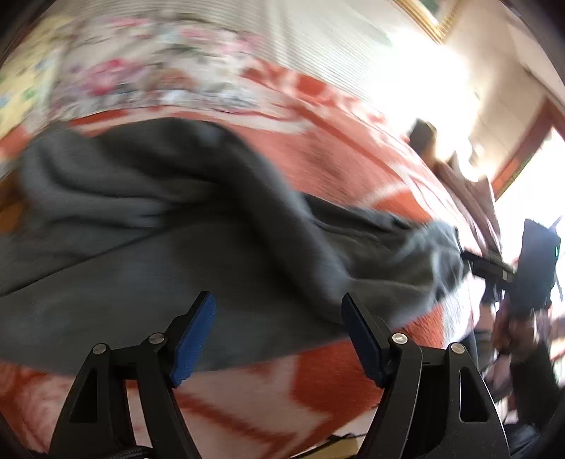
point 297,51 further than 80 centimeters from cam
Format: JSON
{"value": false}

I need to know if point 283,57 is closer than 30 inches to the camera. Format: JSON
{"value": true}

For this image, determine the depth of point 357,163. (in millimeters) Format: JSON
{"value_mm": 386}

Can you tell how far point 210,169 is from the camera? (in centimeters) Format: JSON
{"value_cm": 17.2}

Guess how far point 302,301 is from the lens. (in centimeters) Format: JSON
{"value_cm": 18.1}

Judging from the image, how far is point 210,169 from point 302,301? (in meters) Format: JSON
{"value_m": 0.138}

